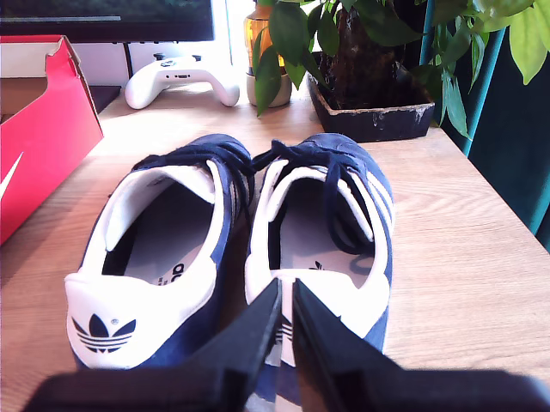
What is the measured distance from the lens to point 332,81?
48.2cm

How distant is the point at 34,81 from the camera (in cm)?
40.1

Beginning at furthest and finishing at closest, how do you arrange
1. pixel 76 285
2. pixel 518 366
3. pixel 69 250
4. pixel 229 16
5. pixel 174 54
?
pixel 229 16
pixel 174 54
pixel 69 250
pixel 518 366
pixel 76 285

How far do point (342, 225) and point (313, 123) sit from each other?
28.3cm

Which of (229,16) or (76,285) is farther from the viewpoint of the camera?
(229,16)

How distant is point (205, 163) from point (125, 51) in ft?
1.38

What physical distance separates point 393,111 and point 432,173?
8.2 cm

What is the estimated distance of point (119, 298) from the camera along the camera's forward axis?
0.17m

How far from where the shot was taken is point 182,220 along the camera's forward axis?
26.5 cm

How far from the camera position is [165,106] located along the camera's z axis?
1.808 ft

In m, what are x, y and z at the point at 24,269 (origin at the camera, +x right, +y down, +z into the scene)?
(-0.198, 0.049, 0.304)

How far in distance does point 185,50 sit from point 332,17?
0.848 ft

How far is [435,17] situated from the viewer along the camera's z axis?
0.37 meters

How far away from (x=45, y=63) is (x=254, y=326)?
35.4cm

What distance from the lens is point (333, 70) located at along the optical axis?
47.5 centimetres

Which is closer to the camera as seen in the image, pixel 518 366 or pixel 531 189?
pixel 518 366

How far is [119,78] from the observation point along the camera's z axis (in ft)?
1.98

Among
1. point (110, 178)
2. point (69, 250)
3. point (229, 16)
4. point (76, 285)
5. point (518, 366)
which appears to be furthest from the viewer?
point (229, 16)

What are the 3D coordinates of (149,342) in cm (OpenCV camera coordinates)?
(-5.5, 5.8, 16.7)

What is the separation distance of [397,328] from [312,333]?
7.18 inches

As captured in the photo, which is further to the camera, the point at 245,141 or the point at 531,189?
the point at 531,189

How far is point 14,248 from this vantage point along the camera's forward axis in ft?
1.06

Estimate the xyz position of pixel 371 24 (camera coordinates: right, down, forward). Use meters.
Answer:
(0.094, -0.187, 0.403)
